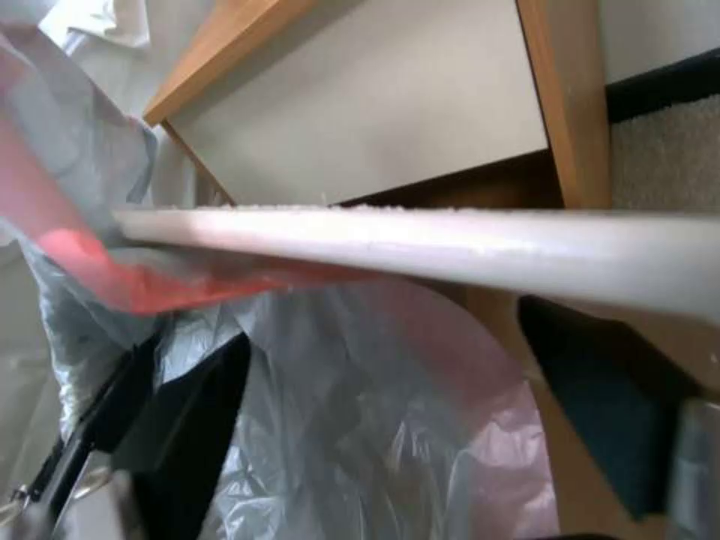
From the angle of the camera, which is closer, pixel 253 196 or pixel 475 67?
pixel 475 67

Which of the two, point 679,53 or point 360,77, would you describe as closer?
point 360,77

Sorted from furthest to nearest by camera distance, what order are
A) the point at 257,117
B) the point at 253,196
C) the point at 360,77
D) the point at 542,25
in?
1. the point at 253,196
2. the point at 257,117
3. the point at 360,77
4. the point at 542,25

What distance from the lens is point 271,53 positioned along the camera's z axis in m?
0.285

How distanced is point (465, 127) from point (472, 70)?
0.039 metres

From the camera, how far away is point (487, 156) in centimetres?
29.4

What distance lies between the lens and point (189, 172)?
0.485 metres

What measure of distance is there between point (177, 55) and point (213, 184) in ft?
0.521

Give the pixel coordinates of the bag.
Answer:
[361, 427]

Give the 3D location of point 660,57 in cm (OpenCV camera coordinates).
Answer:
(41.6, -22.6, 49.9)

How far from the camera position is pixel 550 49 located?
229 millimetres

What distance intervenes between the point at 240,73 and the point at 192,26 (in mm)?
286

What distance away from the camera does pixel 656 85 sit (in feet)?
1.710

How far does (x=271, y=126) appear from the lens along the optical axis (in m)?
0.342

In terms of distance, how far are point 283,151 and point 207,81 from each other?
84 millimetres

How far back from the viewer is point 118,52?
446mm

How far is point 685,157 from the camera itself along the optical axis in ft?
1.616

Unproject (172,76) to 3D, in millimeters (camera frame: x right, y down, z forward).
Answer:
(-193, -152, 370)
